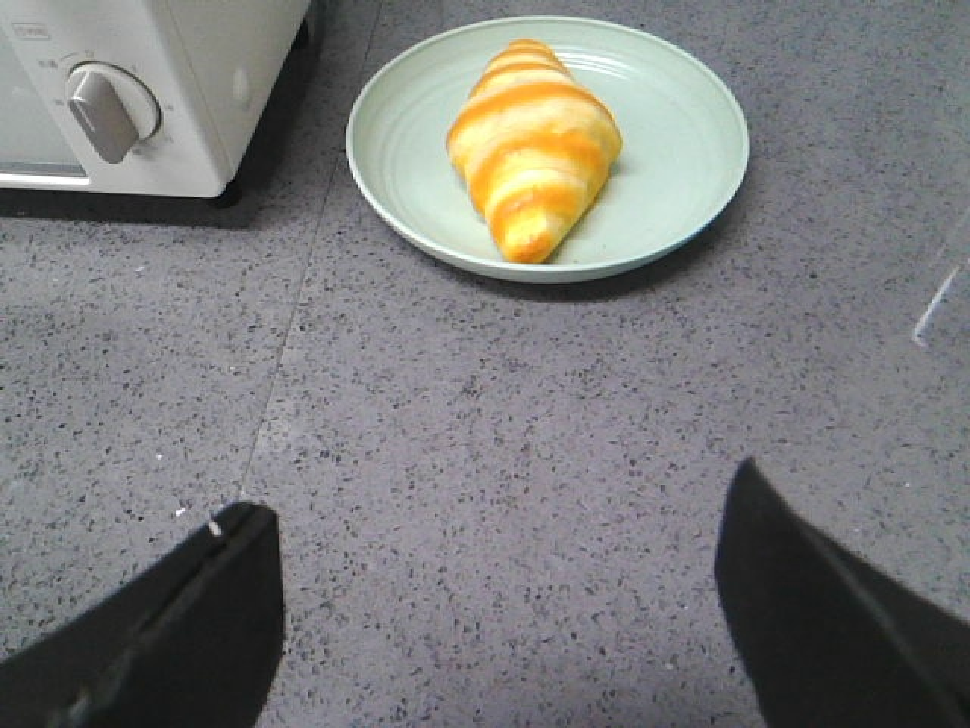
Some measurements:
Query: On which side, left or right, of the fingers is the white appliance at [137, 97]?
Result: left
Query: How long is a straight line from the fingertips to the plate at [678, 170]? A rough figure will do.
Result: 0.31 meters
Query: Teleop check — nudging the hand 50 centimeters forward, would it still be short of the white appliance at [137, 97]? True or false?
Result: false
